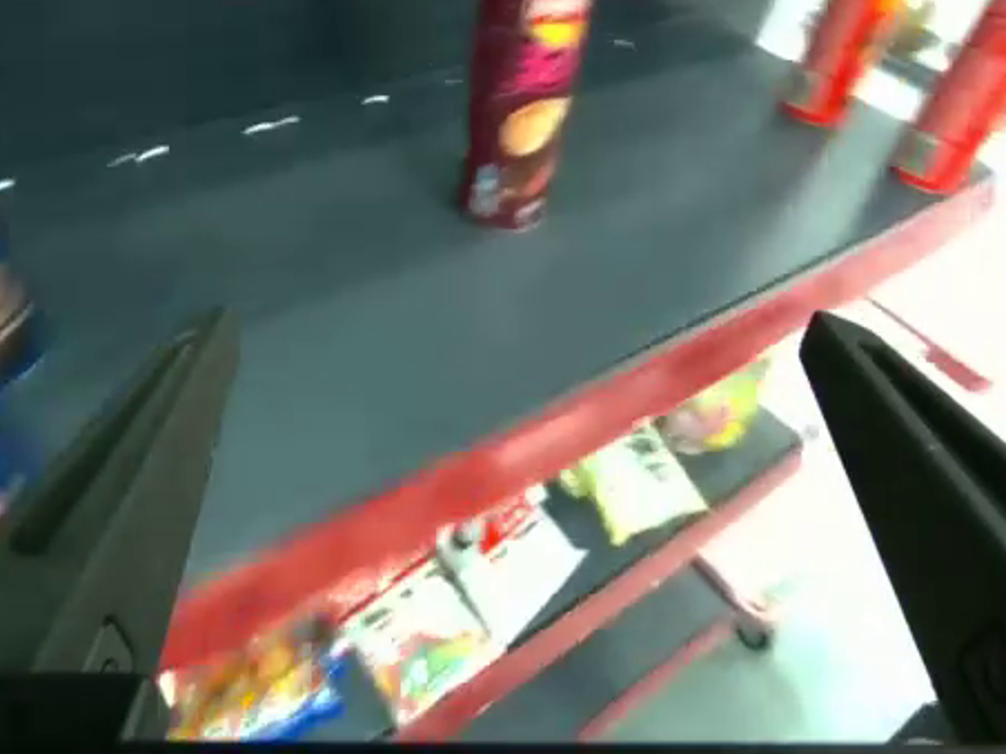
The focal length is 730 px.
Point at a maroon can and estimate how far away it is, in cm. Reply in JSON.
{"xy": [524, 87], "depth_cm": 45.4}
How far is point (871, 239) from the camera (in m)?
0.563
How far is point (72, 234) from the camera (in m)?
0.487
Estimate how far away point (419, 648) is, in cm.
70.8
